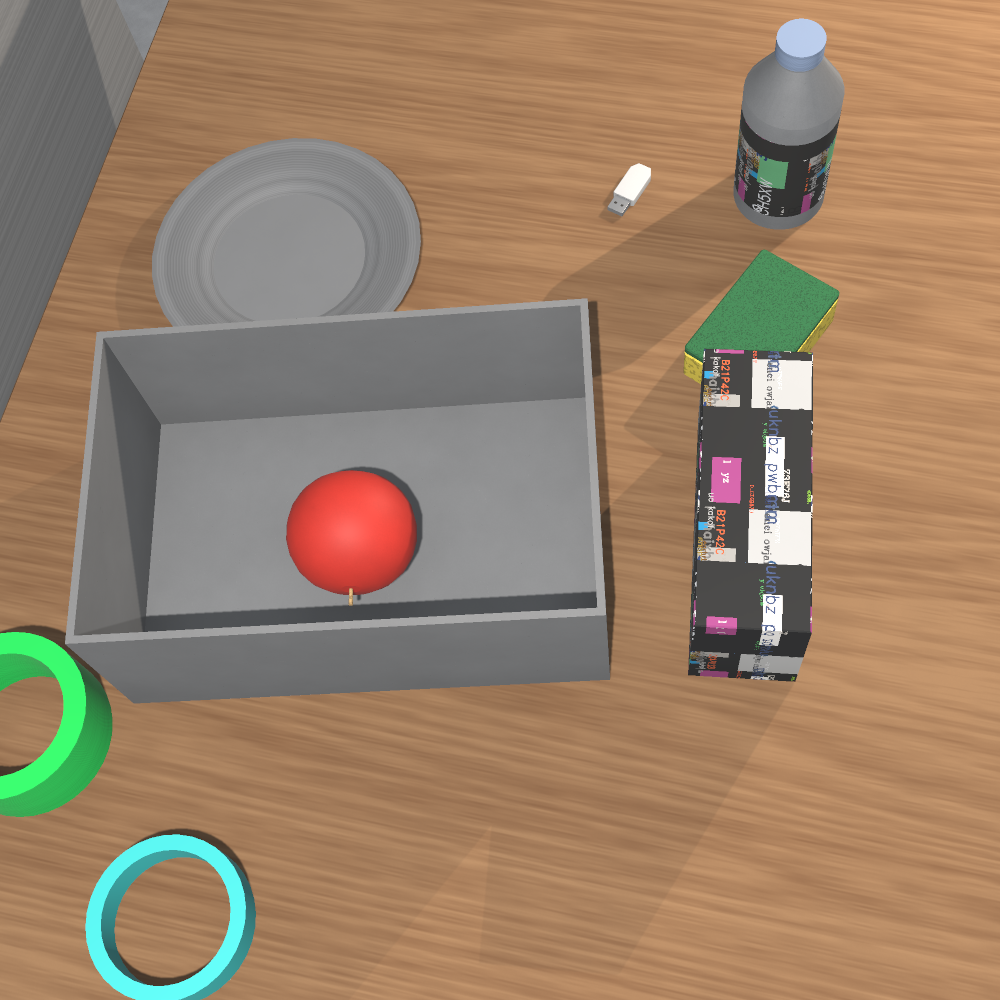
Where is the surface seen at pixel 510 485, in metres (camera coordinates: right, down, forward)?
(0.007, -0.009, 0.946)

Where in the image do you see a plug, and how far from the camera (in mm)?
(630, 188), 1027 mm

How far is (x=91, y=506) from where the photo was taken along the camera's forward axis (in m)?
0.843

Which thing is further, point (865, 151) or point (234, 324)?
point (865, 151)

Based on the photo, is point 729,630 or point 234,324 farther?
point 234,324

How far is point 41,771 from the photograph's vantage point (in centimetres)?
84.8

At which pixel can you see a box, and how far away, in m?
[753,516], 0.824 m

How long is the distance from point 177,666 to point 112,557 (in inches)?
3.28

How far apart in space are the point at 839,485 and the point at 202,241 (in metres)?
0.480

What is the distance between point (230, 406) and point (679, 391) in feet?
0.986

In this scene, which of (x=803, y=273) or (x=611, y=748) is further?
(x=803, y=273)

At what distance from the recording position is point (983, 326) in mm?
966

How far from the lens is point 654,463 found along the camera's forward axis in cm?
94.6

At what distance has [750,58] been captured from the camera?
1.073 m

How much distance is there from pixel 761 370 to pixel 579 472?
0.146m

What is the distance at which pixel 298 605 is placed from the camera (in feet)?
3.033

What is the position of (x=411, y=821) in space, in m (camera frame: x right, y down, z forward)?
(-0.053, 0.193, 0.865)

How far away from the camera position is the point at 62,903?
33.99 inches

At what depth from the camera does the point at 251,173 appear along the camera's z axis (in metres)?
1.056
